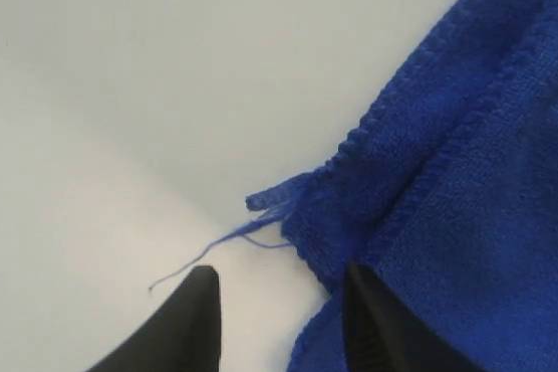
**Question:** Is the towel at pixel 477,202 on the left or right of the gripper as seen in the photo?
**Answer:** Right, no doubt.

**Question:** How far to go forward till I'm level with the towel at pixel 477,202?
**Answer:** About 2.8 cm, forward only.

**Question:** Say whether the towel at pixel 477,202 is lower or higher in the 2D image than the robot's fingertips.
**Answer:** The towel at pixel 477,202 is higher in the 2D image.

